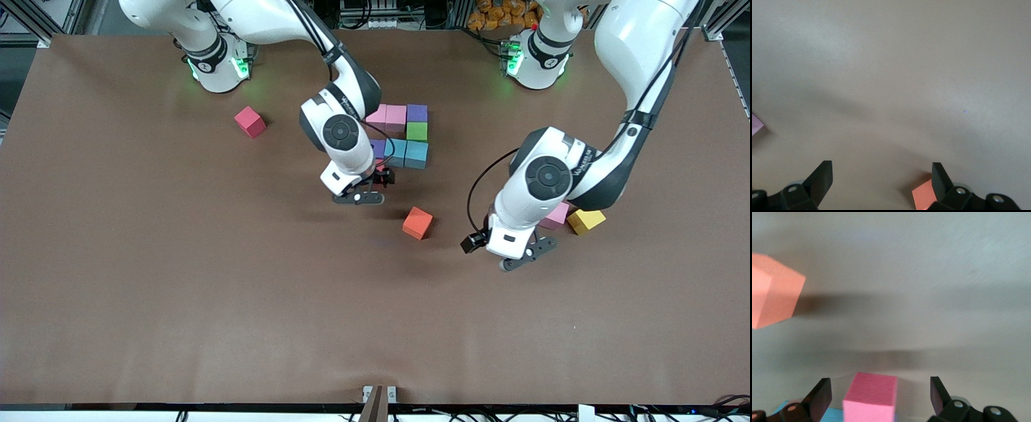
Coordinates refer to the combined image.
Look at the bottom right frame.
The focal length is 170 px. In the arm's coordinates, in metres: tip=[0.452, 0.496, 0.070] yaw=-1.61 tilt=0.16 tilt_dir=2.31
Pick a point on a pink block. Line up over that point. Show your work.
Pink block: pixel (870, 397)
Going straight down, the gripper lands at: (890, 348)
Offset right in the image ≈ -0.017 m
Offset up in the image ≈ -0.041 m
Image right, in the arm's axes = (cos(yaw), sin(yaw)) = (cos(-1.61), sin(-1.61)) = (-0.039, -0.999)
Image up, in the arm's axes = (-sin(yaw), cos(yaw)) = (0.999, -0.039)
Move = offset right · image right + offset up · image up = -0.017 · (-0.039, -0.999) + (-0.041) · (0.999, -0.039) = (-0.040, 0.019) m
New position = tip + move = (0.452, 0.496) + (-0.040, 0.019) = (0.412, 0.515) m
Length of the move = √((-0.040)² + 0.019²) = 0.044 m
Lined up before the move (within 0.02 m)? 0.044 ≥ 0.02, so no
